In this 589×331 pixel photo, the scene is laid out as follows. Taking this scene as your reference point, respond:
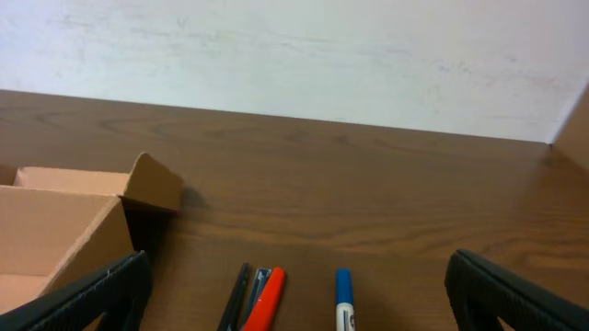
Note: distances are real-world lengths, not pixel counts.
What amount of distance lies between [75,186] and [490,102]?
28.06 inches

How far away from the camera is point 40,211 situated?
0.737 feet

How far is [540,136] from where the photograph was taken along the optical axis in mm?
631

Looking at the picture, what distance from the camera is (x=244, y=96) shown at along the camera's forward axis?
0.582 m

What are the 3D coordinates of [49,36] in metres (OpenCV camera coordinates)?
(-0.435, -0.229, 0.530)

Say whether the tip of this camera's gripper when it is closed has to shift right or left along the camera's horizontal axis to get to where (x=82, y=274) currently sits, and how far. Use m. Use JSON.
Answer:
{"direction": "left", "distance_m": 0.129}

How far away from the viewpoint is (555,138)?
2.067ft

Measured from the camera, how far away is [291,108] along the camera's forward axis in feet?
1.970

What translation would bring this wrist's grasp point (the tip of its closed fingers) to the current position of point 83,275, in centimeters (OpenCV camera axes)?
(-12.9, 3.4, 8.9)

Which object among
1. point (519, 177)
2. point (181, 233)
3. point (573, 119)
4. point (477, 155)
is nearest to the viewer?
point (181, 233)

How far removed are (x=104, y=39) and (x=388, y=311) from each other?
61.2 cm

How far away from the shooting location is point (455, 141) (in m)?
0.600

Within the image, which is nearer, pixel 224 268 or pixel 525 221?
pixel 224 268

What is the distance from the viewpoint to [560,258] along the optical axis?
34.7 centimetres

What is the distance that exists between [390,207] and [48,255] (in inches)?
14.51

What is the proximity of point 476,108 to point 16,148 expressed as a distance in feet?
2.593

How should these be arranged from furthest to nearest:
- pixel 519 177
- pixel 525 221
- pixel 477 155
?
1. pixel 477 155
2. pixel 519 177
3. pixel 525 221

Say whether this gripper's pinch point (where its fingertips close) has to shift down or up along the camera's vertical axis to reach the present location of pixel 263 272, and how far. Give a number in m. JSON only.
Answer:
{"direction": "down", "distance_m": 0.066}

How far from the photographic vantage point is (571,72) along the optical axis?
559 mm

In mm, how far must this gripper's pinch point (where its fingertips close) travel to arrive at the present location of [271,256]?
223

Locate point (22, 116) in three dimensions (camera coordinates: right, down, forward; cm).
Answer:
(-45.8, -8.2, 50.3)

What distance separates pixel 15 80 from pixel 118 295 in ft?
2.386

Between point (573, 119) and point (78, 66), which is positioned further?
point (573, 119)

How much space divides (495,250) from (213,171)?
371mm

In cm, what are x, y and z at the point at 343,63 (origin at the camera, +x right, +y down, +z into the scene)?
(9.6, -18.6, 55.2)

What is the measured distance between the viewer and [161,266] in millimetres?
284

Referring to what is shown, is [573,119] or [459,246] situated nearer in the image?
[459,246]
